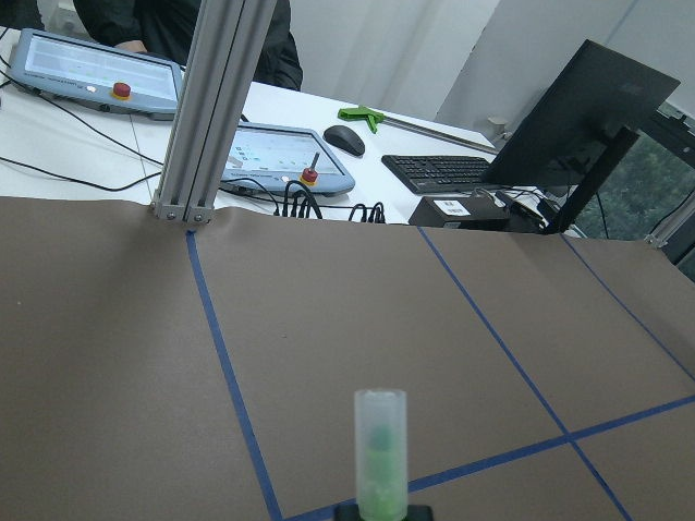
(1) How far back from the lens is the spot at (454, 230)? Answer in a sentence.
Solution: The distance between the camera and the spot at (454, 230) comes out to 91 cm.
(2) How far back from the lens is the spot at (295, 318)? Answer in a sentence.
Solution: The distance between the camera and the spot at (295, 318) comes out to 58 cm.
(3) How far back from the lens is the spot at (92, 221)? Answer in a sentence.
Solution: The distance between the camera and the spot at (92, 221) comes out to 57 cm.
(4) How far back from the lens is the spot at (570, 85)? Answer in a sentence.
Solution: The distance between the camera and the spot at (570, 85) comes out to 95 cm.
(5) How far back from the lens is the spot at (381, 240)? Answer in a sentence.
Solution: The distance between the camera and the spot at (381, 240) comes out to 78 cm.
